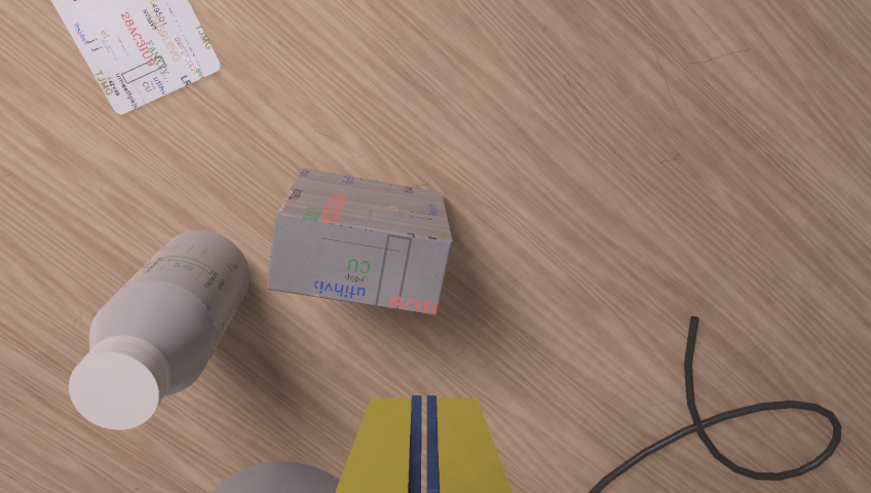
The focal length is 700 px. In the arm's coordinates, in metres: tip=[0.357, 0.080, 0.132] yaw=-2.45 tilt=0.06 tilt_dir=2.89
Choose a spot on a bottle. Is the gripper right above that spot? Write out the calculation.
Bottle: at (159, 330)
Going straight down, the gripper lands at: (409, 170)
Gap right in the image ≈ -0.092 m
Gap up in the image ≈ -0.039 m
Image right, in the arm's axes = (cos(yaw), sin(yaw)) = (cos(-2.45), sin(-2.45)) = (-0.770, -0.638)
Image up, in the arm's axes = (-sin(yaw), cos(yaw)) = (0.638, -0.770)
Move = gap right · image right + gap up · image up = -0.092 · (-0.770, -0.638) + (-0.039) · (0.638, -0.770) = (0.046, 0.089) m
New position = tip + move = (0.357, 0.080) + (0.046, 0.089) = (0.403, 0.169) m
Distance to move = √(0.046² + 0.089²) = 0.100 m
Lined up (within 0.02 m)? 0.100 ≥ 0.02, so no
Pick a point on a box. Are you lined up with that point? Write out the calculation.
Box: at (361, 242)
Going straight down, the gripper lands at: (409, 170)
Gap right in the image ≈ -0.020 m
Gap up in the image ≈ -0.011 m
Image right, in the arm's axes = (cos(yaw), sin(yaw)) = (cos(-2.45), sin(-2.45)) = (-0.770, -0.638)
Image up, in the arm's axes = (-sin(yaw), cos(yaw)) = (0.638, -0.770)
Move = gap right · image right + gap up · image up = -0.020 · (-0.770, -0.638) + (-0.011) · (0.638, -0.770) = (0.008, 0.021) m
New position = tip + move = (0.357, 0.080) + (0.008, 0.021) = (0.365, 0.101) m
Distance to move = √(0.008² + 0.021²) = 0.022 m
Lined up (within 0.02 m)? 0.022 ≥ 0.02, so no
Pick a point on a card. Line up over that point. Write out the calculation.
Card: at (139, 46)
Going straight down, the gripper lands at: (409, 170)
Gap right in the image ≈ -0.120 m
Gap up in the image ≈ 0.055 m
Image right, in the arm's axes = (cos(yaw), sin(yaw)) = (cos(-2.45), sin(-2.45)) = (-0.770, -0.638)
Image up, in the arm's axes = (-sin(yaw), cos(yaw)) = (0.638, -0.770)
Move = gap right · image right + gap up · image up = -0.120 · (-0.770, -0.638) + 0.055 · (0.638, -0.770) = (0.127, 0.034) m
New position = tip + move = (0.357, 0.080) + (0.127, 0.034) = (0.484, 0.114) m
Distance to move = √(0.127² + 0.034²) = 0.131 m
Already lined up (within 0.02 m)? 0.131 ≥ 0.02, so no
